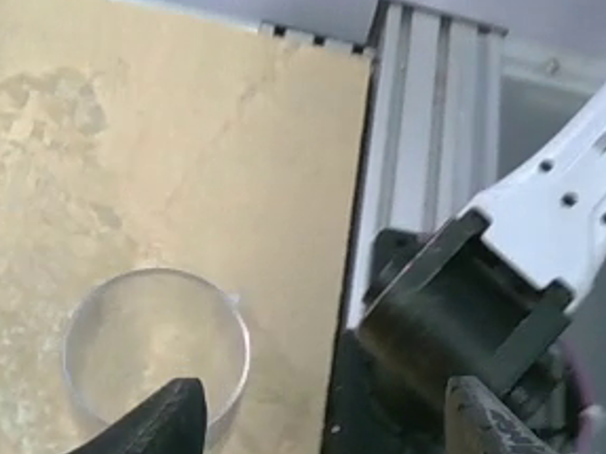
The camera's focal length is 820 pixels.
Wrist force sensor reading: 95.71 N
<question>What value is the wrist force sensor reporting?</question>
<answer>The wrist force sensor is reporting 95.71 N.</answer>
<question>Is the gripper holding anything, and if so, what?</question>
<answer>It doesn't appear to be holding anything</answer>
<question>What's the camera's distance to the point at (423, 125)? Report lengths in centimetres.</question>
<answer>56.8 centimeters.</answer>
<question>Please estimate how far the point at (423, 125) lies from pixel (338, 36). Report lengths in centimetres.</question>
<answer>12.5 centimeters.</answer>
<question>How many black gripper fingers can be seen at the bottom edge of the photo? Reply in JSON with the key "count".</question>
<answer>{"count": 2}</answer>
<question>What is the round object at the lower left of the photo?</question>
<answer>A clear, cup-like container</answer>
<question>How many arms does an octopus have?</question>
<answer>An octopus has eight arms.</answer>
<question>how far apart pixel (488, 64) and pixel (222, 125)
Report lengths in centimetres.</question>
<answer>20.8 centimeters.</answer>
